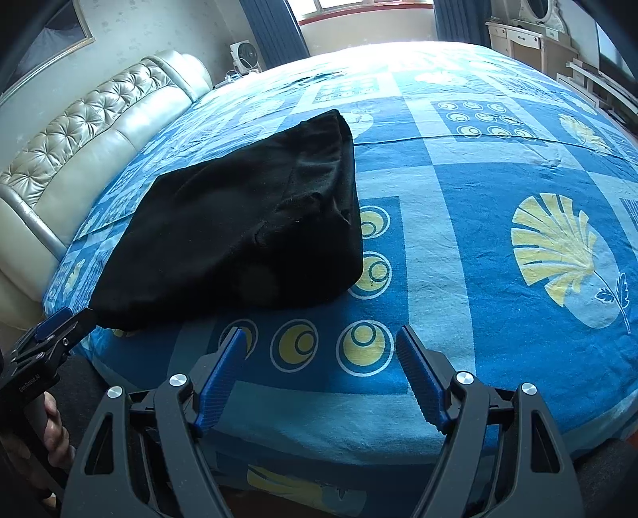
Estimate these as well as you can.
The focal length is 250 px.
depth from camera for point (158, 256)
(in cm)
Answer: ~18.0 centimeters.
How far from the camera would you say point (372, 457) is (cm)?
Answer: ~10.0 centimeters.
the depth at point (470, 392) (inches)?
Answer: ~2.4 inches.
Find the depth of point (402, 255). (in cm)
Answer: ~16.7 centimeters.
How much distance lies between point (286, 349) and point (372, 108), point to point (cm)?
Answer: ~37.2 centimeters.
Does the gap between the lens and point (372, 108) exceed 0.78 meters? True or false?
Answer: False.
